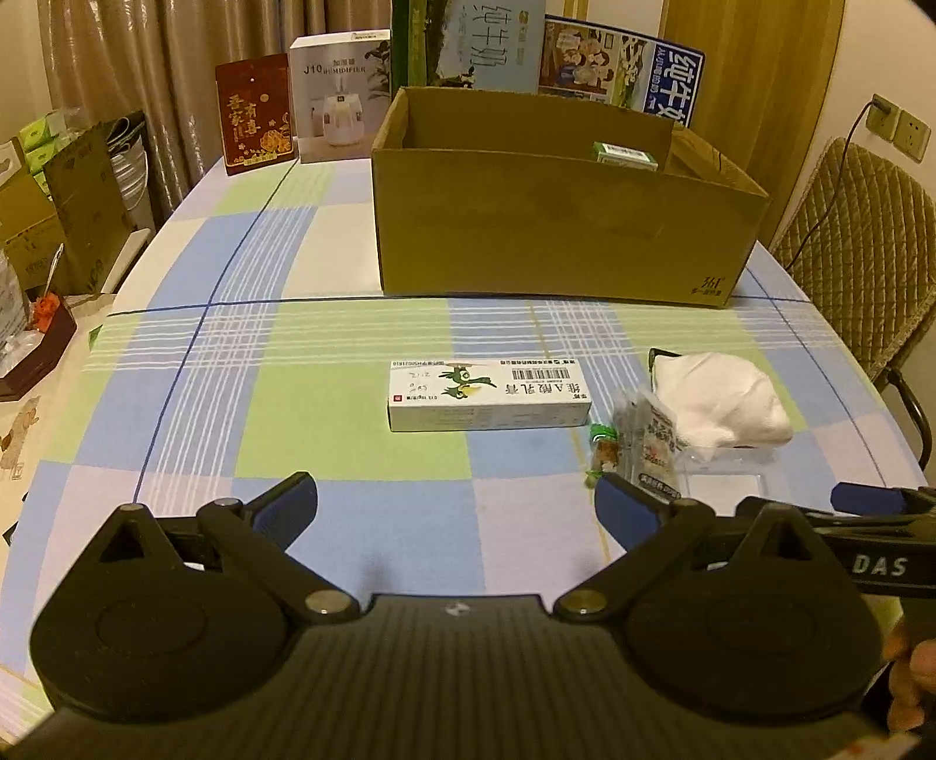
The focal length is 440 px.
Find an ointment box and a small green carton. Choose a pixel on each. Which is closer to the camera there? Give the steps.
Ointment box: at (488, 403), depth ≈ 25.6 cm
Small green carton: at (623, 155), depth ≈ 32.3 cm
Comparison: 25.6 < 32.3
Answer: ointment box
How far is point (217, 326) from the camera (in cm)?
32.7
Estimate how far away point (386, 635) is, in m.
0.053
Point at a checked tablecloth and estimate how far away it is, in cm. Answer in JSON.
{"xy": [351, 444], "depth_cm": 26.2}
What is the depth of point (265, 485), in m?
0.235
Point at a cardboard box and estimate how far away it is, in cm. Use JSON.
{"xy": [549, 222], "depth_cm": 30.8}
